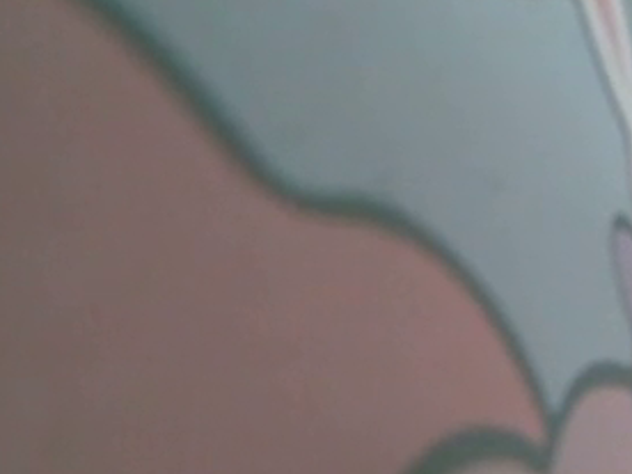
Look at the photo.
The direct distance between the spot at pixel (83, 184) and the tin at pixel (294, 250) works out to 0.013 meters.
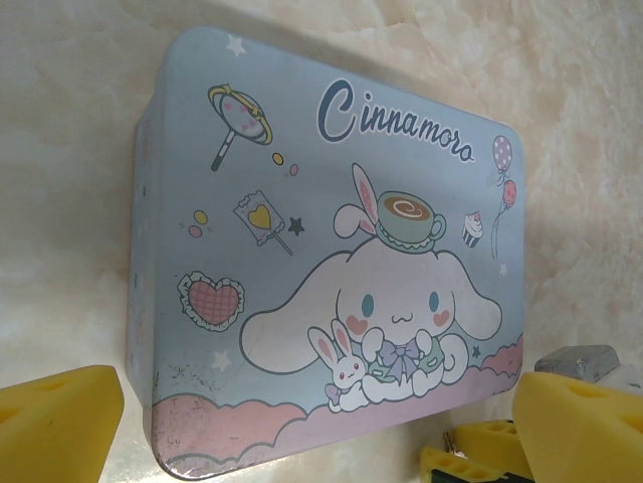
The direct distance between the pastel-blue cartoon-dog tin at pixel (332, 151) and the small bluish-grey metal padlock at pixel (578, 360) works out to 0.153 meters.
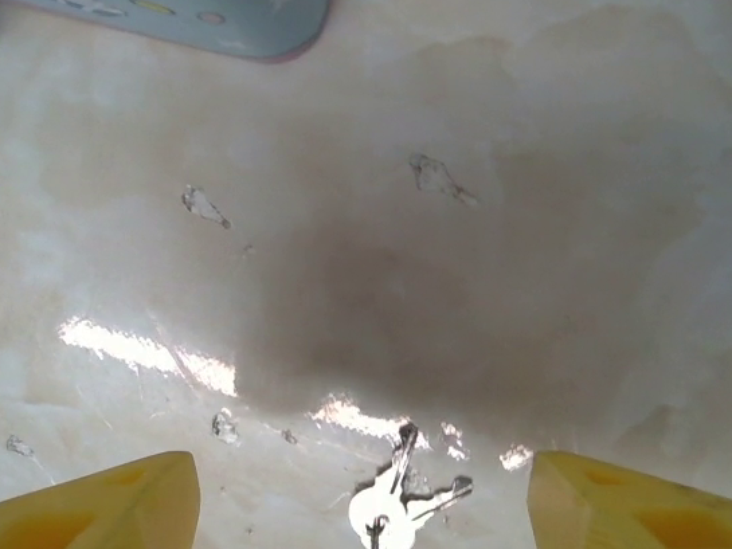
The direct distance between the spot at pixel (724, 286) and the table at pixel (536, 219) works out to 0.043 meters.
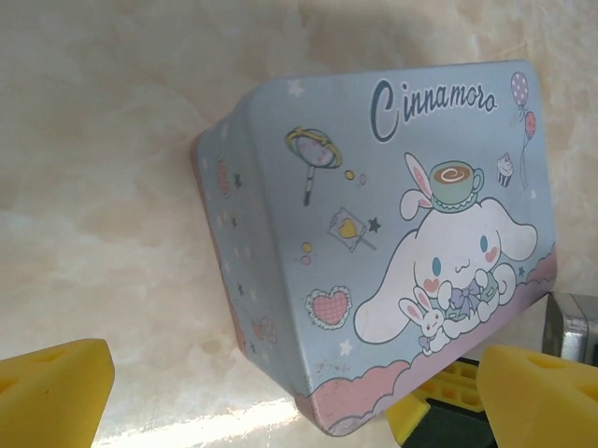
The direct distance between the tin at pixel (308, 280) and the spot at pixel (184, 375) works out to 0.097 meters.
